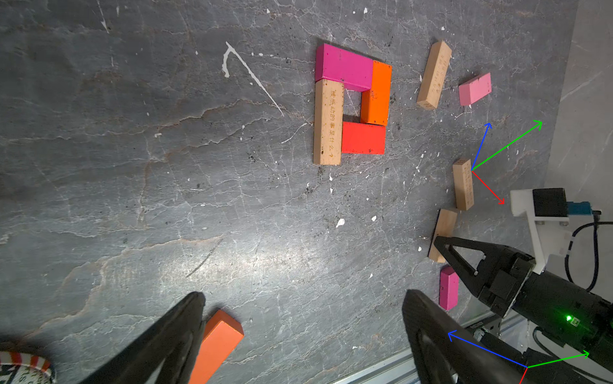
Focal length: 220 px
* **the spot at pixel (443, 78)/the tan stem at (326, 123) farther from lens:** spot at pixel (443, 78)
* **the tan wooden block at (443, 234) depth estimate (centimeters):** 34
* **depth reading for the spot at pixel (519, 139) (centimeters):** 44
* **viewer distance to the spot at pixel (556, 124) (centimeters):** 53
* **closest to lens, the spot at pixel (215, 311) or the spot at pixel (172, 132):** spot at pixel (172, 132)
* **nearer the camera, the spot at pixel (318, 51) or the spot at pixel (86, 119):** spot at pixel (86, 119)
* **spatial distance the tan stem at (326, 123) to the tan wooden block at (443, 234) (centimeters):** 26
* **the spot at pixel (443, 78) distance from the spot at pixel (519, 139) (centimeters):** 31
